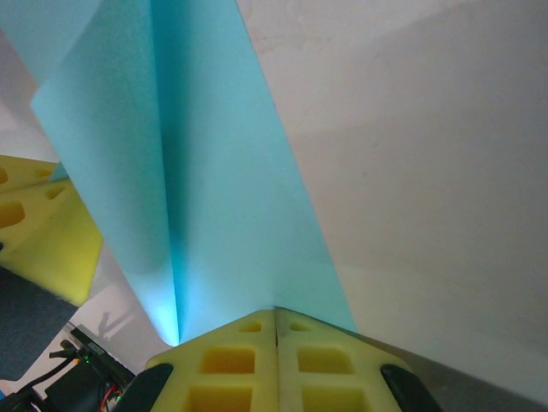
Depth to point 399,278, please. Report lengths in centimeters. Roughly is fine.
6
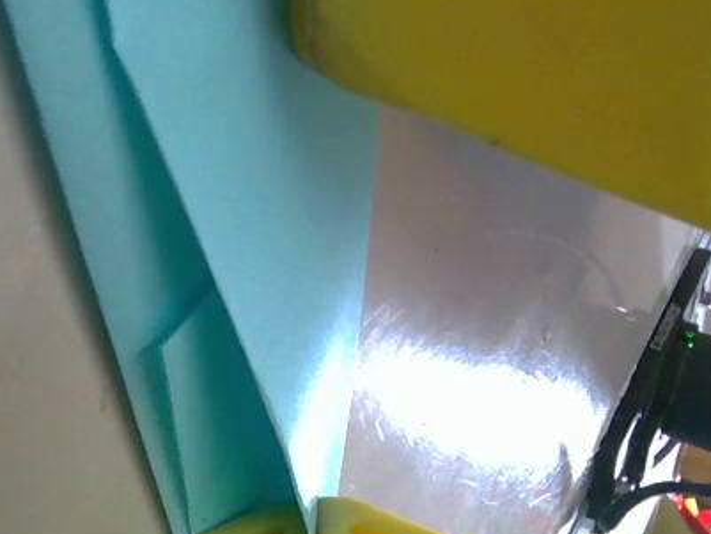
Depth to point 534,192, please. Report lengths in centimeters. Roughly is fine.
16
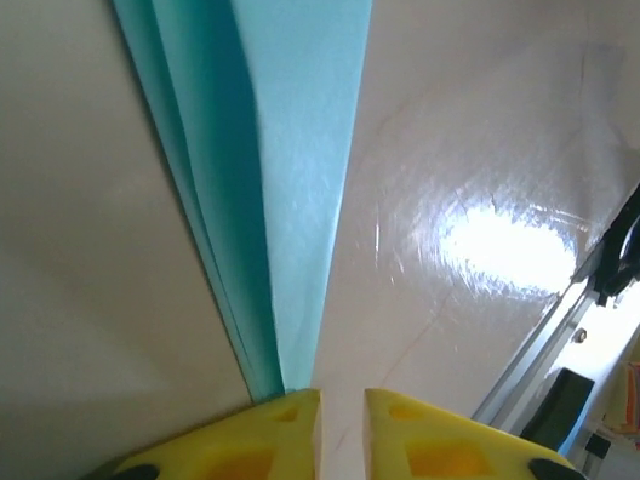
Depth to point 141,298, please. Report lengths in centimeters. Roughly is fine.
6
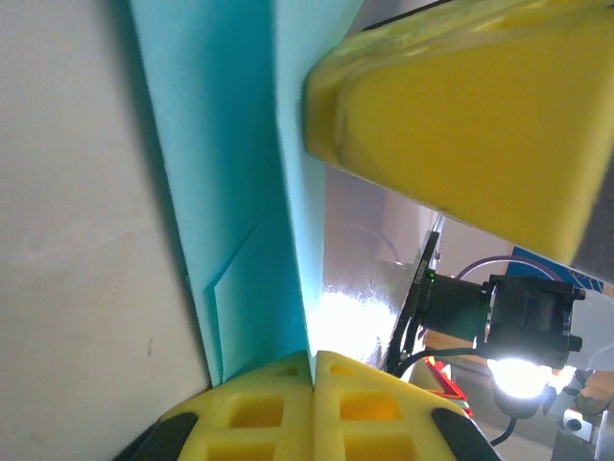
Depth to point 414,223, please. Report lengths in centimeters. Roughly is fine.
30
